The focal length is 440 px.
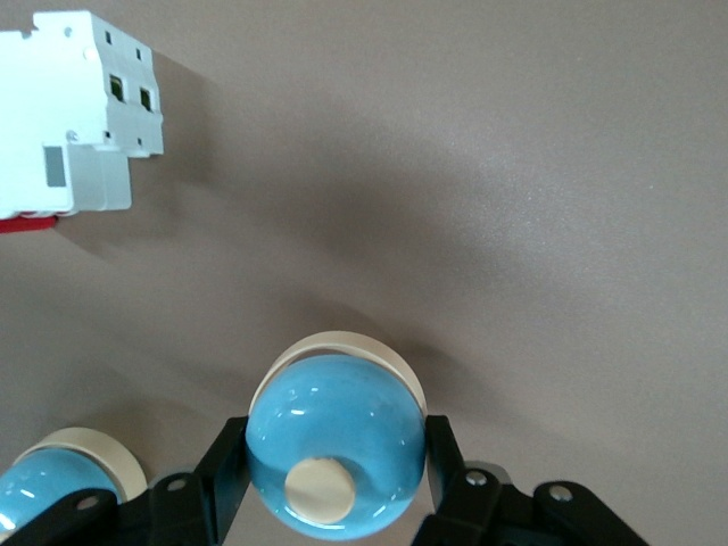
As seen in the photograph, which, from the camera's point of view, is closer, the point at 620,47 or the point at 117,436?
the point at 620,47

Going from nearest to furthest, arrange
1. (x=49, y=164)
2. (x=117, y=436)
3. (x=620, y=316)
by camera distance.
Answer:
(x=49, y=164), (x=620, y=316), (x=117, y=436)

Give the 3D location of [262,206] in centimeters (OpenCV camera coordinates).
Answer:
(-4.4, -2.9, 18.6)

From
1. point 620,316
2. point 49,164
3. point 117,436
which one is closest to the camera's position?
point 49,164

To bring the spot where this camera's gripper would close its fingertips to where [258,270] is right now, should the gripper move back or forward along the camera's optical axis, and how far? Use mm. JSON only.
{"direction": "forward", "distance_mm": 27}

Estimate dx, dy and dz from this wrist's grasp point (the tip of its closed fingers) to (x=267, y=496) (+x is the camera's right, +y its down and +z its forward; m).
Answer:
(-0.019, 0.006, -0.034)

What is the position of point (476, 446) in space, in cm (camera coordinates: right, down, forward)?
(4.9, 7.6, 19.5)

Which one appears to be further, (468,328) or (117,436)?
(117,436)

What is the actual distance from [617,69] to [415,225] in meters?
0.10

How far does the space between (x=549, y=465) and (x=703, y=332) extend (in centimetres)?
8.4

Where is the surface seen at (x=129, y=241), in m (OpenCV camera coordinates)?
(-0.106, -0.015, 0.195)

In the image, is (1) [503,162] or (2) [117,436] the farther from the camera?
(2) [117,436]

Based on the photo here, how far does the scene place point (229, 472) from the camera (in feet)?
0.42

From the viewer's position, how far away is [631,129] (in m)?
0.17

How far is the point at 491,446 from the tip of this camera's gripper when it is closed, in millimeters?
75

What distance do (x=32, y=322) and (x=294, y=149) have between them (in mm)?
150

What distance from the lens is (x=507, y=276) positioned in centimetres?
18.1

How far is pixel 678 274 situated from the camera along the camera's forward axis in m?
0.17

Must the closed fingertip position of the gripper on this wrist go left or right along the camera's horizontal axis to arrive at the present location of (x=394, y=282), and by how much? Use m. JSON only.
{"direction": "right", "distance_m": 0.022}

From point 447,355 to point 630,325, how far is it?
2.98 inches

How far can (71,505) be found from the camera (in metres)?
0.10

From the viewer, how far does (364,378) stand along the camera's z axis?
0.13m

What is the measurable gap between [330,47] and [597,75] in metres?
0.10

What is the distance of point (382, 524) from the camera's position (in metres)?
0.13

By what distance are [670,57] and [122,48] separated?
0.669ft

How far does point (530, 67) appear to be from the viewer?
0.17 metres

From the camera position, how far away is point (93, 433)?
211 millimetres
